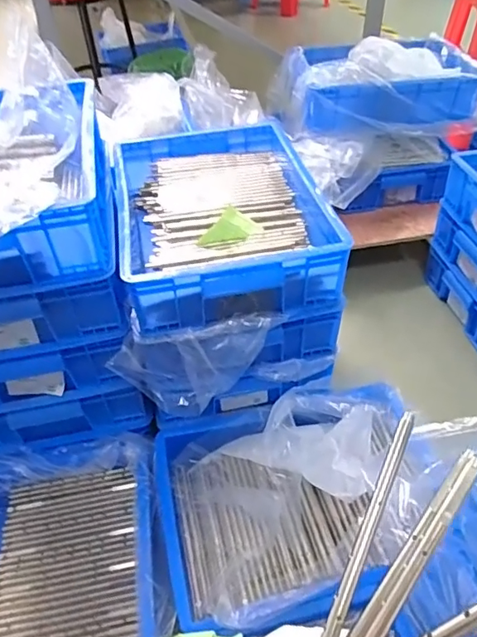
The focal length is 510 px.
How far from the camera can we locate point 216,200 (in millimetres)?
840

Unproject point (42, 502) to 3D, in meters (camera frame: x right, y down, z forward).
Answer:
(-0.310, 0.291, 0.804)

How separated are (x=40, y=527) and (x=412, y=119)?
111.0 centimetres

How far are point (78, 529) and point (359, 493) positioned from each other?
0.418 meters

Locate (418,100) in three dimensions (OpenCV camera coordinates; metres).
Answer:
(0.405, -0.488, 1.140)

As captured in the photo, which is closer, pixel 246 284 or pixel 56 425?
pixel 246 284

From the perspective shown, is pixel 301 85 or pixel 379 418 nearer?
pixel 379 418

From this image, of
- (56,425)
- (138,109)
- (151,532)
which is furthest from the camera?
(138,109)

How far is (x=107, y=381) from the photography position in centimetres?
76.4

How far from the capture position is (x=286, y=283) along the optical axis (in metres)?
0.679

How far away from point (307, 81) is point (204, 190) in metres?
0.477

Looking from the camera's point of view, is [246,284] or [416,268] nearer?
[246,284]

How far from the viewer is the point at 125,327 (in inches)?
27.58

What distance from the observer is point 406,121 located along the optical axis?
116.0 centimetres

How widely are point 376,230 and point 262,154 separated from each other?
38.4 cm

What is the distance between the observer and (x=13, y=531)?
757 millimetres

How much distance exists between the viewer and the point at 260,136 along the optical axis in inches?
36.72

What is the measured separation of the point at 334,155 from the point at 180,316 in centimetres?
60.5

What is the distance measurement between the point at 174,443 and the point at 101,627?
0.865 ft

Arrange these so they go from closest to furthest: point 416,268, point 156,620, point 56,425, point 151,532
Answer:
point 156,620
point 151,532
point 56,425
point 416,268

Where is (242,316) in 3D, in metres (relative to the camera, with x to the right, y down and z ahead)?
(0.005, -0.003, 0.721)

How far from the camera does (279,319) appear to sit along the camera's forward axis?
0.711m

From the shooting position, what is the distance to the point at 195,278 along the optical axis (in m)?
0.650
